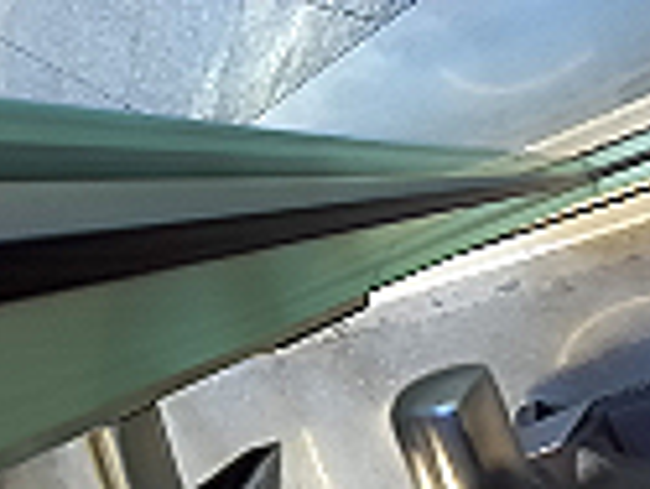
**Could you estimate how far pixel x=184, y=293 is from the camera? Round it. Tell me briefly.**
Estimated at 16 cm.

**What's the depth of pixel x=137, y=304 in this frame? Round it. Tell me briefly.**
I'd estimate 14 cm.

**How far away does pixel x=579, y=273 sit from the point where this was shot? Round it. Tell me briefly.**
103 cm from the camera.

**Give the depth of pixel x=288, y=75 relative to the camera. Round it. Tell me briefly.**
Pixel x=288, y=75 sits about 110 cm away.

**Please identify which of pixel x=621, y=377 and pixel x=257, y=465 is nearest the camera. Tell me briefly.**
Pixel x=257, y=465 is nearer the lens.

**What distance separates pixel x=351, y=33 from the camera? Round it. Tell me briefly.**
Roughly 101 cm.

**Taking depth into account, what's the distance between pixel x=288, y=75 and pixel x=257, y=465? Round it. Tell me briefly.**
Approximately 108 cm.

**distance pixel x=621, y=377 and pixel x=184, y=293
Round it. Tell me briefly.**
They're about 113 cm apart.

